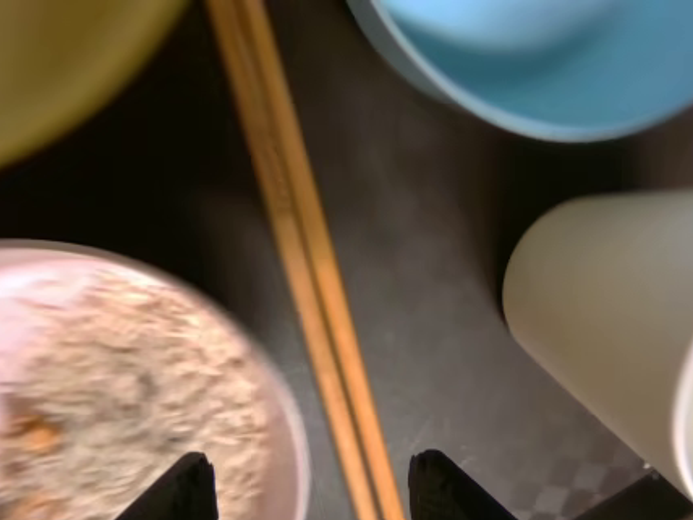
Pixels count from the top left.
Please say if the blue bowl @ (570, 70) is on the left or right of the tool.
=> From what I can see, right.
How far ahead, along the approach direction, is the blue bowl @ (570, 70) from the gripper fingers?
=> Roughly 83 mm.
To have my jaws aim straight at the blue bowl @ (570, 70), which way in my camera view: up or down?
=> Up, in the image.
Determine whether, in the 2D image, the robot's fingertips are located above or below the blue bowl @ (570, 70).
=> In the 2D image, the robot's fingertips are below the blue bowl @ (570, 70).
